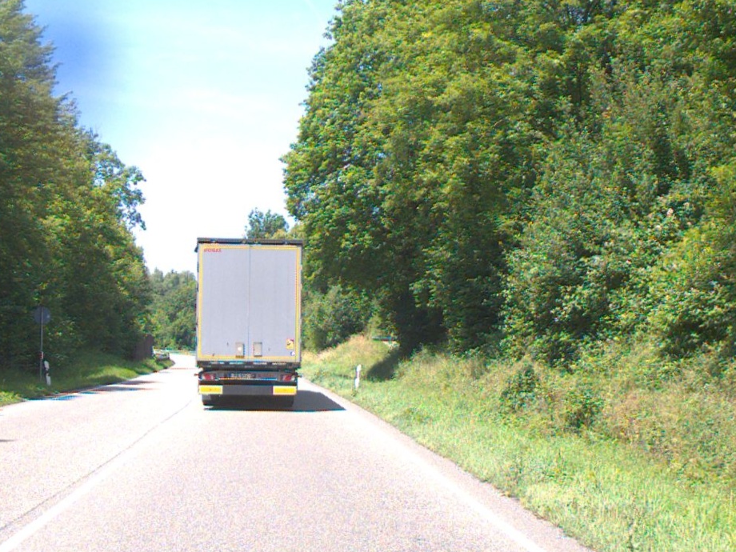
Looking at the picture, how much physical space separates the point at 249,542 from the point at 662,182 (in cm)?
2005

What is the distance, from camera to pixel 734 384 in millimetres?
19578

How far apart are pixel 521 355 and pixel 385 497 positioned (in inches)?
895

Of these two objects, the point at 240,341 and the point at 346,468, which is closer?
the point at 346,468

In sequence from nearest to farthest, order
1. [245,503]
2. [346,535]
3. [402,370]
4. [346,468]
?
1. [346,535]
2. [245,503]
3. [346,468]
4. [402,370]

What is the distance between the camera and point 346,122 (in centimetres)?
5608

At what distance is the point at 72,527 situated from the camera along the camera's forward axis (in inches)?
425

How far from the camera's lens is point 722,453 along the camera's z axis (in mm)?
17324

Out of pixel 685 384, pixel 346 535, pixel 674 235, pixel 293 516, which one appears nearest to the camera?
pixel 346 535

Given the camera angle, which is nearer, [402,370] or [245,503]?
[245,503]

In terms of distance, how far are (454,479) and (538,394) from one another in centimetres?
1392

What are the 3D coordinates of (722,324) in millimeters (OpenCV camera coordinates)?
(5882, 778, 21808)

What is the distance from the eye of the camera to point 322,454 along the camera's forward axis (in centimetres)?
1910

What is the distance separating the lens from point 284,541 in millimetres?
10265

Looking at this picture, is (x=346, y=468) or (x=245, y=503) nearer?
(x=245, y=503)

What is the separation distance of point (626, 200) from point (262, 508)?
690 inches

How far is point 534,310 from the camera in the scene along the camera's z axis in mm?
32976

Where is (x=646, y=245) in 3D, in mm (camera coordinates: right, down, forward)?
(5761, -600, 27217)

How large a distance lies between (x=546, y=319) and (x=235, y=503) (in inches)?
834

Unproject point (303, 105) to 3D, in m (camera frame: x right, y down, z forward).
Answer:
(-2.95, -7.42, 59.34)

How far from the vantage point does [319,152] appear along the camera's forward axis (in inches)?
2288

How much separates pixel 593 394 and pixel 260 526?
1405cm

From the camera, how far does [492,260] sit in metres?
42.3
